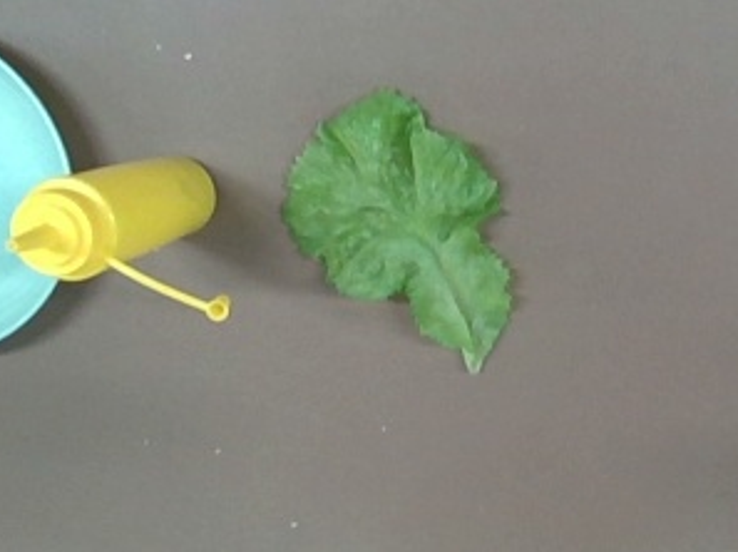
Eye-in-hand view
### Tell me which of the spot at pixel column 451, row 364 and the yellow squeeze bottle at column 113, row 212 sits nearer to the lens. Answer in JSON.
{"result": "yellow squeeze bottle at column 113, row 212"}

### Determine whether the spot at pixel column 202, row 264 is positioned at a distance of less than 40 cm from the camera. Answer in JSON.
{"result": false}

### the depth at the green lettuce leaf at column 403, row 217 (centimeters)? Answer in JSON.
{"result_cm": 56}

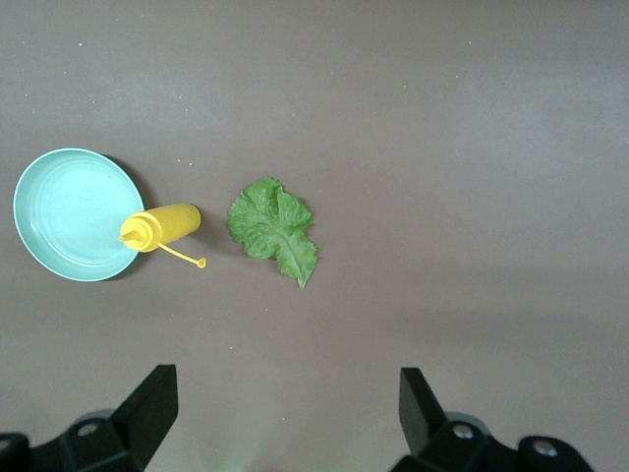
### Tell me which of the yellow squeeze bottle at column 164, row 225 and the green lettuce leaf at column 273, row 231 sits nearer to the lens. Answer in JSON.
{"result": "yellow squeeze bottle"}

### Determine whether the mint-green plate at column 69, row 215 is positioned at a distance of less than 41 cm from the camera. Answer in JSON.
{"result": false}

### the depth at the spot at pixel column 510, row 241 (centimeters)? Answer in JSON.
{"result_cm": 56}

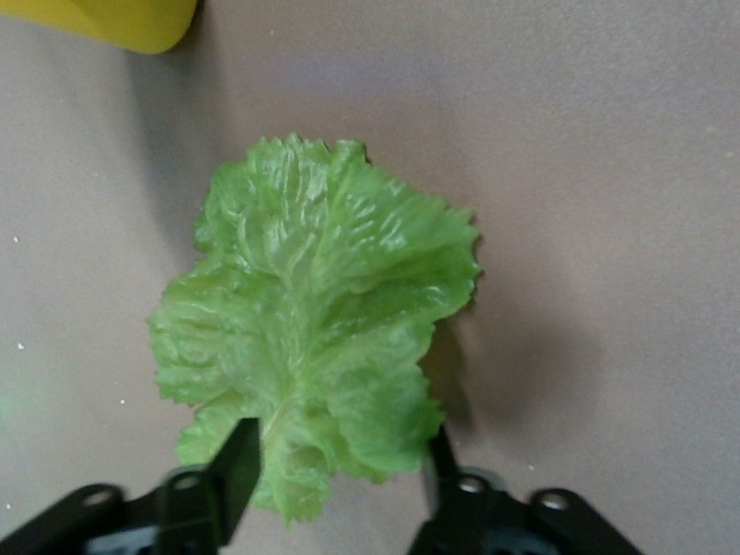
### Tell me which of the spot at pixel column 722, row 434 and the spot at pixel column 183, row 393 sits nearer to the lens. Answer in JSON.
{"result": "spot at pixel column 722, row 434"}

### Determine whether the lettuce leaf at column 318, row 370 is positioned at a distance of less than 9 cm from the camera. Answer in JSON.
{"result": false}

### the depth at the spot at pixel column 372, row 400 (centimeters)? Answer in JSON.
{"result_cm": 13}

